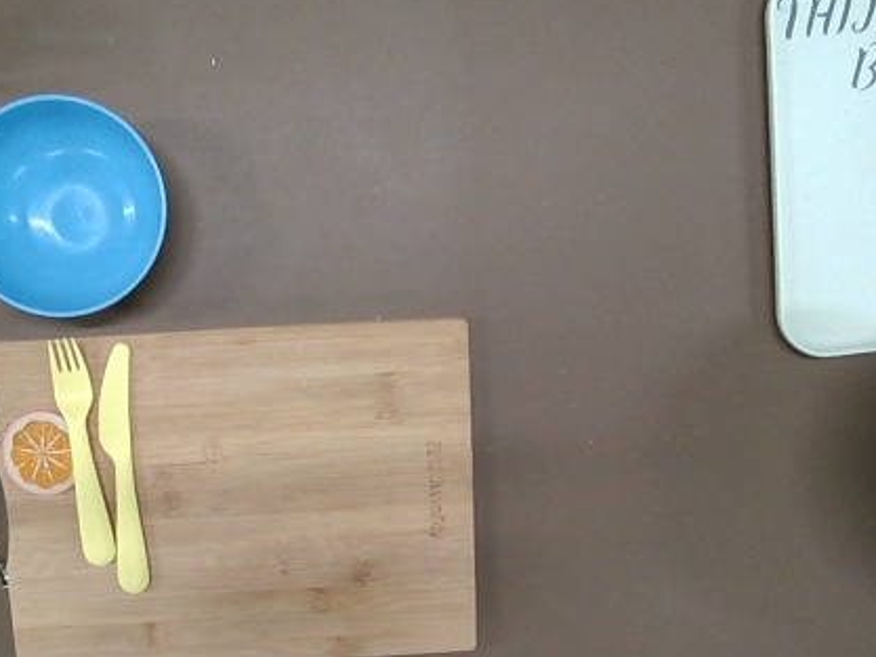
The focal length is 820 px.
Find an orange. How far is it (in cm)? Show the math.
Pixel: (36, 443)
Edge pixels: (36, 412), (36, 494)
Size in the image = 494 − 412 = 82 px
True size ≈ 5.7 cm
Distance from the camera = focal length × true size ÷ size in the image = 820 × 5.7 ÷ 82 = 57.0 cm
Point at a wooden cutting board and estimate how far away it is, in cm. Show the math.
Pixel: (303, 452)
Edge pixels: (8, 506), (471, 485)
Size in the image = √((471 − 8)² + (506 − 485)²) = 463 px
True size ≈ 32.3 cm
Distance from the camera = focal length × true size ÷ size in the image = 820 × 32.3 ÷ 463 = 57.2 cm
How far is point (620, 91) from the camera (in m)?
0.546
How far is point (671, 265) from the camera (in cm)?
56.2
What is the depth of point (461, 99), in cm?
54.5
